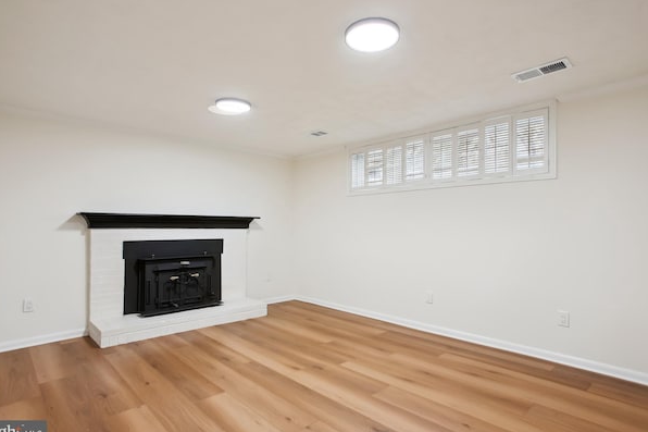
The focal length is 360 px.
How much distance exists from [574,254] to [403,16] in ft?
8.26

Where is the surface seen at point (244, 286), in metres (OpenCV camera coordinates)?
(-1.15, 1.01, 5.22)

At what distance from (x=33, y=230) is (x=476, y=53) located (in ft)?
14.1

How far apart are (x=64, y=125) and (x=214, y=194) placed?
1.86 m

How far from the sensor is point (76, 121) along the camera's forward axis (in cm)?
390

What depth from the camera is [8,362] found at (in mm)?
3136

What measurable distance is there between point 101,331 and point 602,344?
4.47m

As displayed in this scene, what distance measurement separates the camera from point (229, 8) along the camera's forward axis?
6.29 ft

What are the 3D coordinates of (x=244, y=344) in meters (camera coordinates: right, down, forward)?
(-0.81, 1.29, 3.66)

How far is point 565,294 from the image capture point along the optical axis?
320 cm

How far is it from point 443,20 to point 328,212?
3612 mm

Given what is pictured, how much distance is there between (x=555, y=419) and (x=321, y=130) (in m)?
3.42

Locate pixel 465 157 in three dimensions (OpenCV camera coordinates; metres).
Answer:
(1.52, -0.63, 3.91)

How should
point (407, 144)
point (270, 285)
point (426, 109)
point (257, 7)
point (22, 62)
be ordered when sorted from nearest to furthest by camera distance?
point (257, 7), point (22, 62), point (426, 109), point (407, 144), point (270, 285)

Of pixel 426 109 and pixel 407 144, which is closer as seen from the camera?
pixel 426 109

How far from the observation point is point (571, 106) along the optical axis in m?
3.21

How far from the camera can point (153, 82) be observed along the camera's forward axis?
290 cm

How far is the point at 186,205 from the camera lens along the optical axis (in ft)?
15.7

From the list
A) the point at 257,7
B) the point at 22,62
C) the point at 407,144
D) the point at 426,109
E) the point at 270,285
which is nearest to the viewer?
the point at 257,7

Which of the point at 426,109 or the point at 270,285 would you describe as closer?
the point at 426,109

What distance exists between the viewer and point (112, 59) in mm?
2491

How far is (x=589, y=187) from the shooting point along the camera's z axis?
3.09m

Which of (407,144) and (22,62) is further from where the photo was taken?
(407,144)
